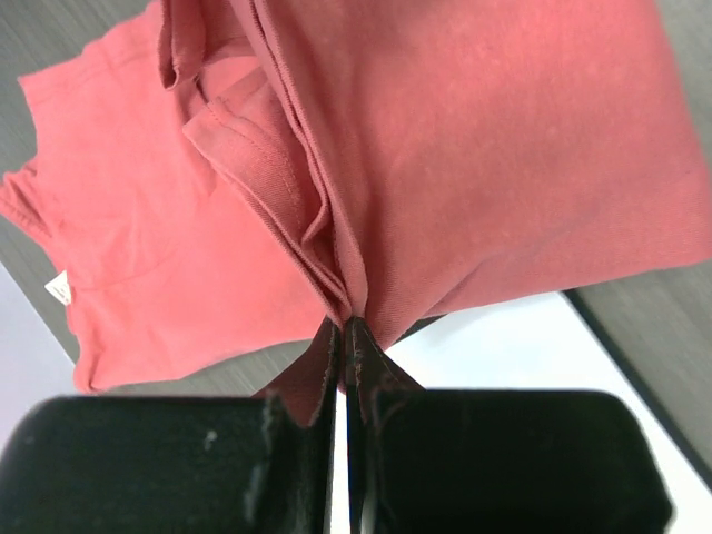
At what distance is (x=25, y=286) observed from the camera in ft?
1.427

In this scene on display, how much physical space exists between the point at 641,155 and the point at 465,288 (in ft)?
0.261

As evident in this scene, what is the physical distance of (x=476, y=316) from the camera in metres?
0.220

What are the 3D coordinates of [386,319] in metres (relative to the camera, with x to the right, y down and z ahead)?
(0.011, 0.019, 0.161)

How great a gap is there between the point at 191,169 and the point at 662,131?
236 millimetres

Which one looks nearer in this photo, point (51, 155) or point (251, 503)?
point (251, 503)

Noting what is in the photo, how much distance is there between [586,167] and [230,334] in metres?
0.222

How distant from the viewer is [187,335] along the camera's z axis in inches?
12.22

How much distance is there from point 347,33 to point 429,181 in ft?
0.217

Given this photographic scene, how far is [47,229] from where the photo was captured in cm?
35.7

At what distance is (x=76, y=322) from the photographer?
1.184 feet

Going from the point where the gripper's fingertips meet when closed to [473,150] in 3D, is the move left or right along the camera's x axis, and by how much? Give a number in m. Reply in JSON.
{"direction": "right", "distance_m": 0.048}

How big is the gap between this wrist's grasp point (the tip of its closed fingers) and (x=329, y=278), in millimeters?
16

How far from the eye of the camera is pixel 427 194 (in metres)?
0.171

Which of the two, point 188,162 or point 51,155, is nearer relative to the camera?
point 188,162

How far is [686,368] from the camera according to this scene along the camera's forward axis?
186mm

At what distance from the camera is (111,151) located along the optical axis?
0.986 ft

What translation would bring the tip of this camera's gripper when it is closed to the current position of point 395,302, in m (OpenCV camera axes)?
(0.018, -0.006, 0.014)

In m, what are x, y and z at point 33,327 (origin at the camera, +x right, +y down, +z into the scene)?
(-0.325, 0.059, 0.435)

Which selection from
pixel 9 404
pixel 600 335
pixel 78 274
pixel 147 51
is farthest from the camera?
pixel 9 404

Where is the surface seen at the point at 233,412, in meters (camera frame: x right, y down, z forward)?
(-0.009, 0.011, 0.032)

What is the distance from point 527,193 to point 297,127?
8.9cm

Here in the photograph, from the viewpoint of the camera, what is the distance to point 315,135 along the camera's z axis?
157mm

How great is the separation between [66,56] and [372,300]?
0.980 ft

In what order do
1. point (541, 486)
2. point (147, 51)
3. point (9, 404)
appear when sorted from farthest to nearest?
point (9, 404) > point (147, 51) > point (541, 486)

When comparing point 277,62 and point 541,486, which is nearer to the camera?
point 541,486

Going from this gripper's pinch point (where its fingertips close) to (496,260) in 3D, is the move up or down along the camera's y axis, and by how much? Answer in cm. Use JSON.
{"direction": "up", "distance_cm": 2.2}
